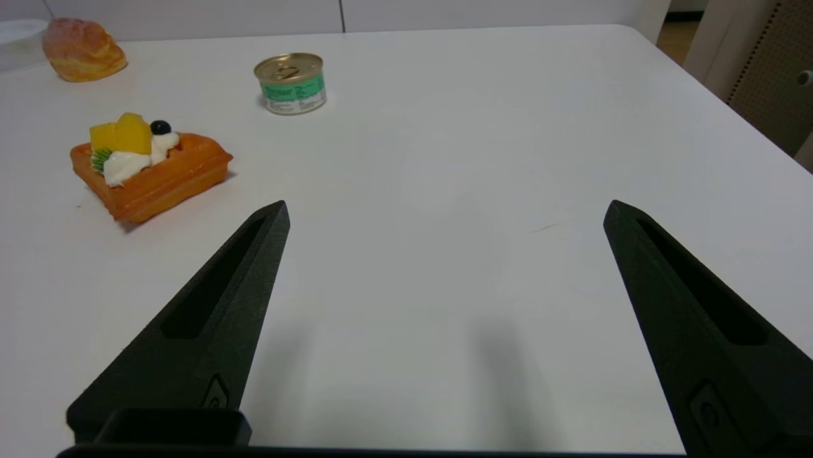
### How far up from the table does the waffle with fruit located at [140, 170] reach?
4.5 centimetres.

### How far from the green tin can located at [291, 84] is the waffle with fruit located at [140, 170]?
15.5 centimetres.

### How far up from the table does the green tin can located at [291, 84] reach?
3.5 centimetres.

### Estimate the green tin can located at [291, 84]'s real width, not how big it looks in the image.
5.9 centimetres.

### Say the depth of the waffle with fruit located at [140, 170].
28.5 centimetres.

